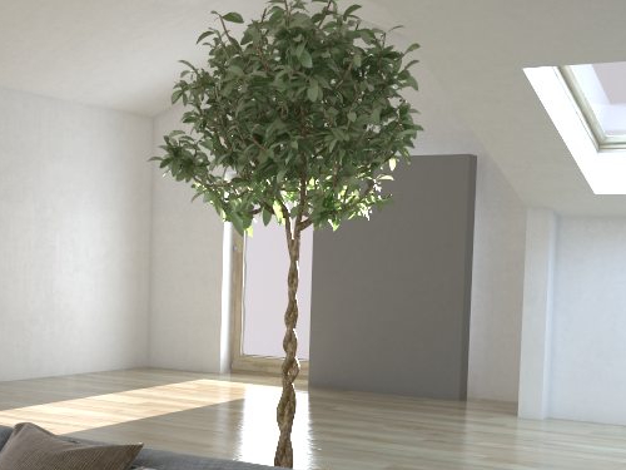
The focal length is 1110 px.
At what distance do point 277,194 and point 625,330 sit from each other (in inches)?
240

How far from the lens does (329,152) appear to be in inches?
118

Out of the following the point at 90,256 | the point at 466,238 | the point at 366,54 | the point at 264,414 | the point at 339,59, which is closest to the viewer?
the point at 339,59

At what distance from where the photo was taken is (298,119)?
326cm

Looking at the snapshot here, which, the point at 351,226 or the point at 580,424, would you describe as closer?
the point at 580,424

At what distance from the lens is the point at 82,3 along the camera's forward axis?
9397mm

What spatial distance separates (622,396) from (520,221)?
6.76ft

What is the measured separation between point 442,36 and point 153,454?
181 inches

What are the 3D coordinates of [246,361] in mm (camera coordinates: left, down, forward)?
(726, 1370, 11947)

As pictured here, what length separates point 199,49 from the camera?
11.0m

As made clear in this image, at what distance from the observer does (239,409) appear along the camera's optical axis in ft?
29.7

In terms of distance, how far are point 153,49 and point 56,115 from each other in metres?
1.24

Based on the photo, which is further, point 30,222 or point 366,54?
point 30,222

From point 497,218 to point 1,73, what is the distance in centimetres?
472

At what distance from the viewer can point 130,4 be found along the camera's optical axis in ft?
31.8

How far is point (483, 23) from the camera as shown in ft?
22.4

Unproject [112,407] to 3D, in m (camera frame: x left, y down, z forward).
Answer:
(1.63, 1.40, 8.86)

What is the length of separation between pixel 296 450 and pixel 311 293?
12.9ft

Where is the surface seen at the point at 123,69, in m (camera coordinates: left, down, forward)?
(1.85, -1.60, 10.94)

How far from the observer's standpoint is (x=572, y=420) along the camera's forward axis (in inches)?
357

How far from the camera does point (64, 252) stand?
36.7 feet

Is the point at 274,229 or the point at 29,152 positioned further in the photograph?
the point at 274,229

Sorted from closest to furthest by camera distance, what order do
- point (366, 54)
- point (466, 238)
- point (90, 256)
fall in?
point (366, 54), point (466, 238), point (90, 256)
